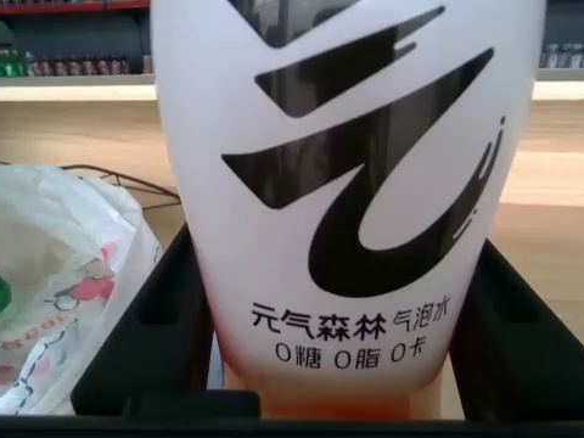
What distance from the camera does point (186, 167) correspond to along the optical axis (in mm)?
68

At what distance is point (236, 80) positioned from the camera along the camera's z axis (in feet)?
0.179

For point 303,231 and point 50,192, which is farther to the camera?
point 50,192

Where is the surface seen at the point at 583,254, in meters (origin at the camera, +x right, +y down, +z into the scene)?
(0.324, 0.040, 0.432)

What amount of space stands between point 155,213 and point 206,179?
1.730 ft

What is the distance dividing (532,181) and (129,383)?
1.885 feet

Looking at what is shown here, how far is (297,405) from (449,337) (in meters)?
0.037

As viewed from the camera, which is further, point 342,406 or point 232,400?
point 342,406

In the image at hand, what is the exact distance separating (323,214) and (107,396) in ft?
0.149

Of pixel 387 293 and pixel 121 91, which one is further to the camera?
pixel 121 91

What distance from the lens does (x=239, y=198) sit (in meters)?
0.064

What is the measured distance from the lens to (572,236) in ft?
1.524

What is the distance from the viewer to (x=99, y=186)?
1.346 feet

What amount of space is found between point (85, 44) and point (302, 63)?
2.260 meters

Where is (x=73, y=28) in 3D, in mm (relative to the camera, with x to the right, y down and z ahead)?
(-1051, -917, 1889)

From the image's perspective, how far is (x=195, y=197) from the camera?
70 mm

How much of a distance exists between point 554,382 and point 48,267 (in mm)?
477

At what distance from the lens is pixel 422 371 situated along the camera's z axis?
8.5 cm

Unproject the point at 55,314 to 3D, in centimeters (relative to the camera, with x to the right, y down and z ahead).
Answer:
(-22.3, 9.0, 37.1)

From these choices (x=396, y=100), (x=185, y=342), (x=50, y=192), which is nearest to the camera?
(x=396, y=100)

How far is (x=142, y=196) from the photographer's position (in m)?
0.614

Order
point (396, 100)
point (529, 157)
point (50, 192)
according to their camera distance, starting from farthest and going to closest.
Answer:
point (529, 157) > point (50, 192) > point (396, 100)

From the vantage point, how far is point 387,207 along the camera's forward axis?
6.1 cm
